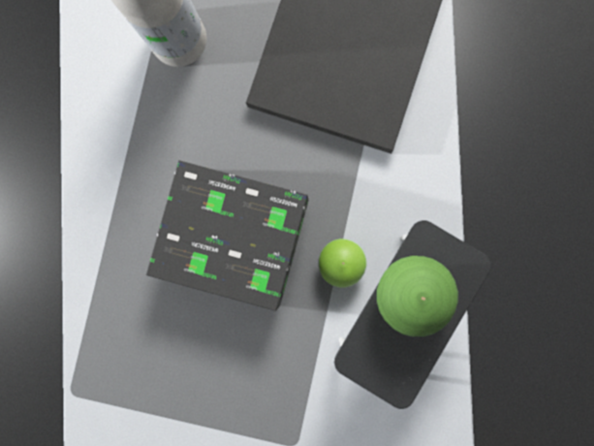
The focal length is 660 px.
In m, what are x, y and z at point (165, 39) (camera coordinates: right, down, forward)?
(-0.155, -0.216, 0.781)

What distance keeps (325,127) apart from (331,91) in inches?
1.88

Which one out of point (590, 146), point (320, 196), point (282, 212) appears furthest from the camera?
point (590, 146)

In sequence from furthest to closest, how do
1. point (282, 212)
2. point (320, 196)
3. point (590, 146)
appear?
point (590, 146) → point (320, 196) → point (282, 212)

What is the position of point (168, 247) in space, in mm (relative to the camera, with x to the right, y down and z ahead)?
(-154, 29, 795)

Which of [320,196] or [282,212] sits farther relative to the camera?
[320,196]

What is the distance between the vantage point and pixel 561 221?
5.330ft

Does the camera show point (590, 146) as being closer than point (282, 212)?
No

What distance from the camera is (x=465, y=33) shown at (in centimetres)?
165.7

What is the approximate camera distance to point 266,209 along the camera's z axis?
793 millimetres

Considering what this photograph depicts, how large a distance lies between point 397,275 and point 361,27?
0.366 metres

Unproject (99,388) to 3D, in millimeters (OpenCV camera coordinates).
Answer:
(-257, 215, 872)

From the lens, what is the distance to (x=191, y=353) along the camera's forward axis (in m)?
0.870

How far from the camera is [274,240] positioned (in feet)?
2.593

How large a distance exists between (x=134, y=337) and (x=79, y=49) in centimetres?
39.2

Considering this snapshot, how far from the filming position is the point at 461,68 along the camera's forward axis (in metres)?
1.653

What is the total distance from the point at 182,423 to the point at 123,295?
18.3cm

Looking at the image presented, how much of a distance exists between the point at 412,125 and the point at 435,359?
1.046ft

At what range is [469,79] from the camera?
5.416ft

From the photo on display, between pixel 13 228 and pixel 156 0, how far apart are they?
1157mm

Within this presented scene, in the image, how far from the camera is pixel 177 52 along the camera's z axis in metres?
0.836

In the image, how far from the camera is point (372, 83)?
85.3 centimetres
